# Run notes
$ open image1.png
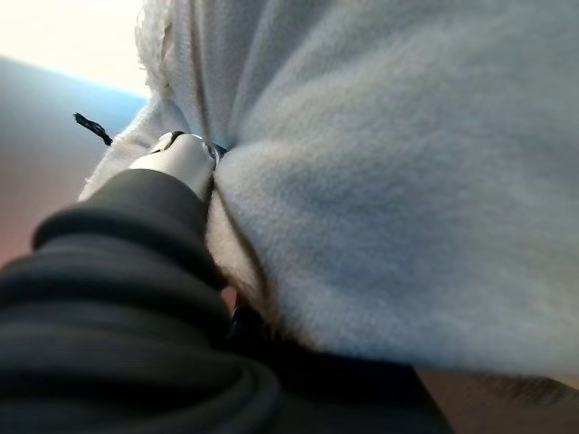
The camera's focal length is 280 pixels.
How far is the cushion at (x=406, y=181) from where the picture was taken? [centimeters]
5.6
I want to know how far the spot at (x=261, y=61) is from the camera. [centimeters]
8.4
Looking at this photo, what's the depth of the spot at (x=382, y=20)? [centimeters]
5.9
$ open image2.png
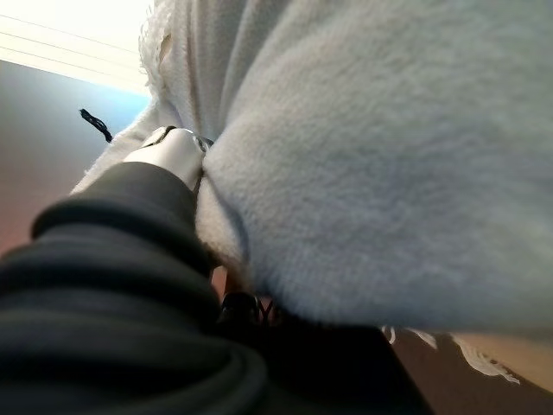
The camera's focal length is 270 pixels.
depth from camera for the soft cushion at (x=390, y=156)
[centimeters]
5.5
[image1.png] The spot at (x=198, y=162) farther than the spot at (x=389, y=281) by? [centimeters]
3.0
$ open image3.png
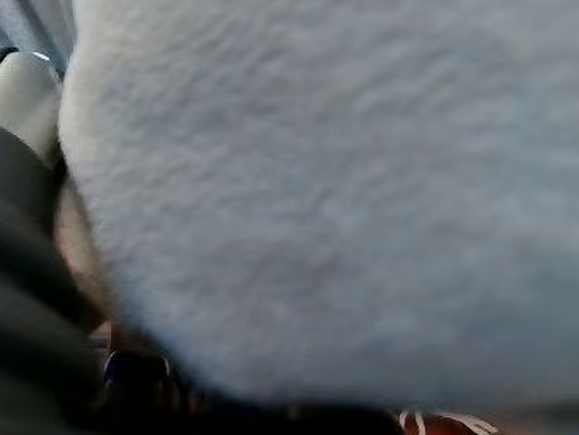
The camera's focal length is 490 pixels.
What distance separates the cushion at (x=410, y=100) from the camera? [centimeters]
6.1
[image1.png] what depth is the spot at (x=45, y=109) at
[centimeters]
77.1
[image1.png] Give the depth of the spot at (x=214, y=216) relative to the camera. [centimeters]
8.5
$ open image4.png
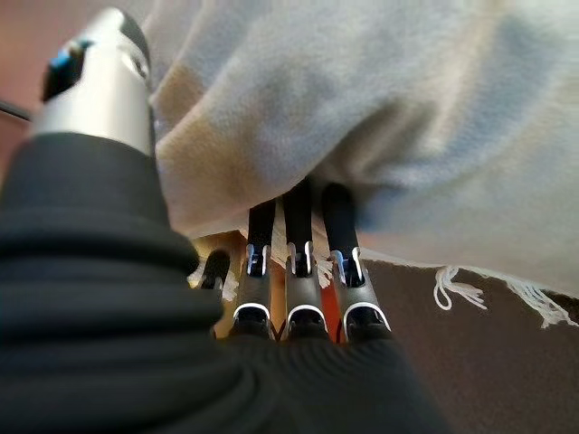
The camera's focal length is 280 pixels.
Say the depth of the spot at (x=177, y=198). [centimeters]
11.9
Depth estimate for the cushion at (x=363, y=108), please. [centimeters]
9.3
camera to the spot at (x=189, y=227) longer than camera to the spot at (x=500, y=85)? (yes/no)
yes
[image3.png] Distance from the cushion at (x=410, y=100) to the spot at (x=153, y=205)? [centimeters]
3.7
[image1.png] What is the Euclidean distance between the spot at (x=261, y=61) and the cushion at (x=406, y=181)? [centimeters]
5.5
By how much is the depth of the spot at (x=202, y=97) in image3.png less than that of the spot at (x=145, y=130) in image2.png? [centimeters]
6.8
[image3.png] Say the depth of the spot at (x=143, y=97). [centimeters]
7.0
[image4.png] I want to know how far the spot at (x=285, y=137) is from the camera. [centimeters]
10.0
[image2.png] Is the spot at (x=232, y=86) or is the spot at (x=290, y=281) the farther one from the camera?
spot at (x=232, y=86)
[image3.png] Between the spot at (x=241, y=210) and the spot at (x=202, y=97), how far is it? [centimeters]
1.7
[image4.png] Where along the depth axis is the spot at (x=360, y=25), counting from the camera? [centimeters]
8.5
